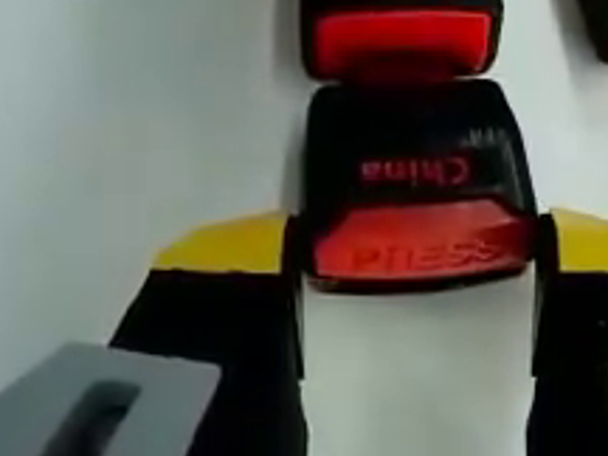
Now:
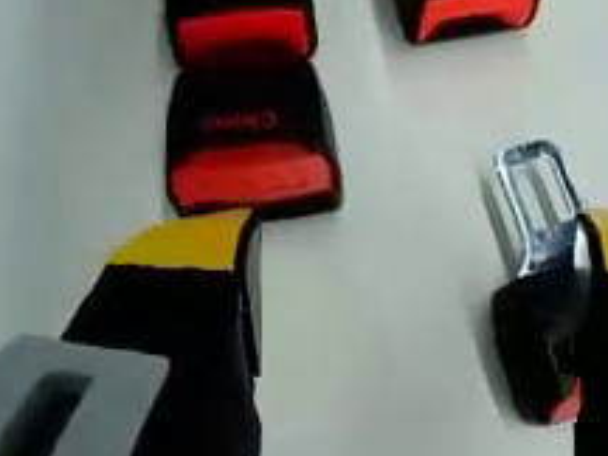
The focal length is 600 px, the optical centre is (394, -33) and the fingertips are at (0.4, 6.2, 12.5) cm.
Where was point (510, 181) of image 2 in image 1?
out of view
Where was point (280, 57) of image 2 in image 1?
[449, 72]
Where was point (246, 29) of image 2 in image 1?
[412, 33]
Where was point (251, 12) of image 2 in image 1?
[419, 12]
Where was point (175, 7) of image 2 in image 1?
out of view
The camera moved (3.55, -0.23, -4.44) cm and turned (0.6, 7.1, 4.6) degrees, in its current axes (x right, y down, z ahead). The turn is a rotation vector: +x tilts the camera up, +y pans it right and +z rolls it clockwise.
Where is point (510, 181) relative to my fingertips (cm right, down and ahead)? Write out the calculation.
Same point in image 1: out of view, so can't triangulate
Depth by eye: about 17.6 cm
Right of the camera: about 3.6 cm
Down from the camera: about 6.6 cm
Offset = (right, down, depth) - fingertips = (3.6, 6.6, 17.6) - (0.4, 6.2, 12.5) = (3.2, 0.4, 5.1) cm
Is that point where the fingertips would close? no
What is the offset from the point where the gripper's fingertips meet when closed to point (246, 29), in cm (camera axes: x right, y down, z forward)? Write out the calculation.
Same point in image 1: (412, 33)
Lens distortion: small
Corrected for the turn = (412, 33) rotated by (-0.6, -7.1, -4.6) degrees = (343, 41)
Disparity in x = 343 - 246 = 97 px
Pixels from centre = 343 - 394 = -51 px
Depth = (focal length * move right - pixels from centre * move ahead) / disparity = (600 * 3.55 - (-51) * (-4.44)) / 97 = (2130 - 226.44) / 97 = 1903.56 / 97 = 19.6 cm
Right of the camera: about -5.0 cm
Down from the camera: about 2.1 cm
Offset = (right, down, depth) - fingertips = (-5.0, 2.1, 19.6) - (0.4, 6.2, 12.5) = (-5.4, -4.1, 7.1) cm
Is that point where the fingertips would close? no
